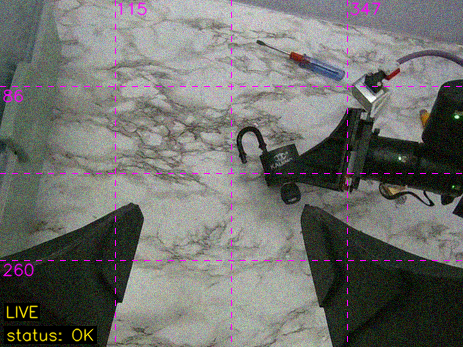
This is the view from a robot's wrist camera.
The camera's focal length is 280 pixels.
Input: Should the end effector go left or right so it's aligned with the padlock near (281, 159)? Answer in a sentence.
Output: Horizontally, the padlock near (281, 159) is offset from the gripper to the right.
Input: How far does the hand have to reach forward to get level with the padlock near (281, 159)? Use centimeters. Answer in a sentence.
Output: The along-axis distance from the fingertips to the padlock near (281, 159) works out to 18.7 cm.
